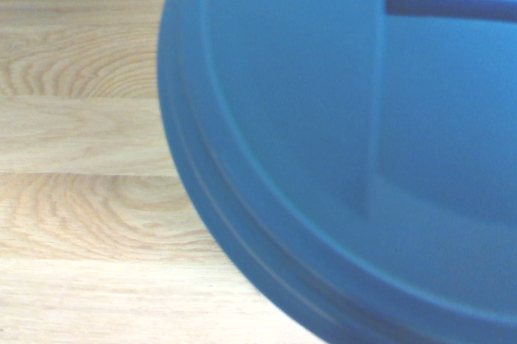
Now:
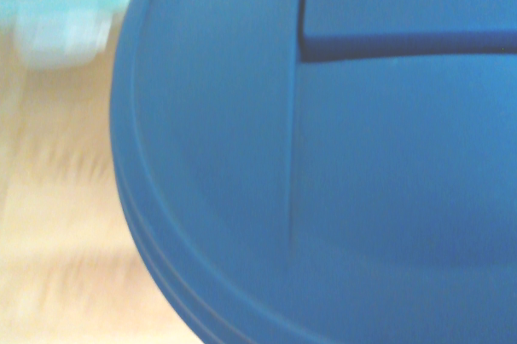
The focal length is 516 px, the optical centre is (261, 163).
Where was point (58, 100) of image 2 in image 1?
[32, 31]
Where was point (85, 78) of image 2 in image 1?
[64, 8]
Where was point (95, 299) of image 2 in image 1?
[65, 247]
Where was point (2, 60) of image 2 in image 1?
out of view
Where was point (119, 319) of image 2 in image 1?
[90, 270]
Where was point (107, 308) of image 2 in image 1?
[79, 257]
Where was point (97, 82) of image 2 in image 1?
[77, 13]
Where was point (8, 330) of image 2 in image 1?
out of view
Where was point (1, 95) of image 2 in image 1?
out of view
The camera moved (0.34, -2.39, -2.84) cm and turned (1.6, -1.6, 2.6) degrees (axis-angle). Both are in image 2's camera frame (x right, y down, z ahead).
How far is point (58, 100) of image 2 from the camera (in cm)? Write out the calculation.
In image 1: (32, 31)
Lens distortion: small
Corrected for the turn = (32, 31) rotated by (-1.6, 1.6, -2.6) degrees = (45, 58)
Disparity in y = 58 - 100 = -42 px
Pixels from centre = 58 - 163 = -105 px
Depth = (focal length * move down - pixels from centre * move ahead) / disparity = (516 * (-2.39) - (-105) * (-2.84)) / (-42) = (-1233.24 - 298.2) / (-42) = -1531.44 / (-42) = 36.5 cm
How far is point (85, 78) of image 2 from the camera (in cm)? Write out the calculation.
In image 1: (64, 8)
Lens distortion: small
Corrected for the turn = (64, 8) rotated by (-1.6, 1.6, -2.6) degrees = (75, 34)
Disparity in y = 34 - 78 = -44 px
Pixels from centre = 34 - 163 = -129 px
Depth = (focal length * move down - pixels from centre * move ahead) / disparity = (516 * (-2.39) - (-129) * (-2.84)) / (-44) = (-1233.24 - 366.36) / (-44) = -1599.6 / (-44) = 36.4 cm
